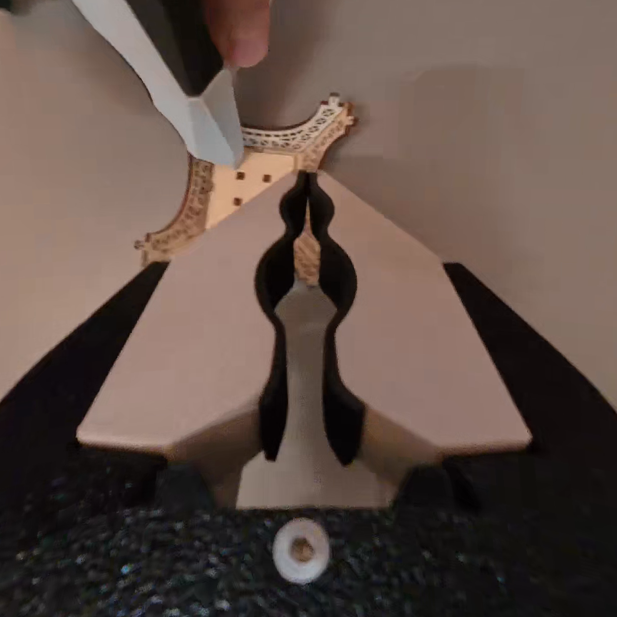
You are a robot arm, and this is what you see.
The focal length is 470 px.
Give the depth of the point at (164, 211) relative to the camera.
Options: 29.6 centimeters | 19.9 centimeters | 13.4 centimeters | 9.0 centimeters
19.9 centimeters

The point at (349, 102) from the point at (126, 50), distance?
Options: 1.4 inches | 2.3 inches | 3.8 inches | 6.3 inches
3.8 inches

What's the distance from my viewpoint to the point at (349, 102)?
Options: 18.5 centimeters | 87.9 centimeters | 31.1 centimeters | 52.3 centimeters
18.5 centimeters

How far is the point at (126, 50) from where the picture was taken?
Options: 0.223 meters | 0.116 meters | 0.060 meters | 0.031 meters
0.116 meters

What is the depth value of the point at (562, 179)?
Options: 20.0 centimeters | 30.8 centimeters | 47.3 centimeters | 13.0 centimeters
20.0 centimeters

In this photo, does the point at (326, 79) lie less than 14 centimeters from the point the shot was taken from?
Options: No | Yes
No

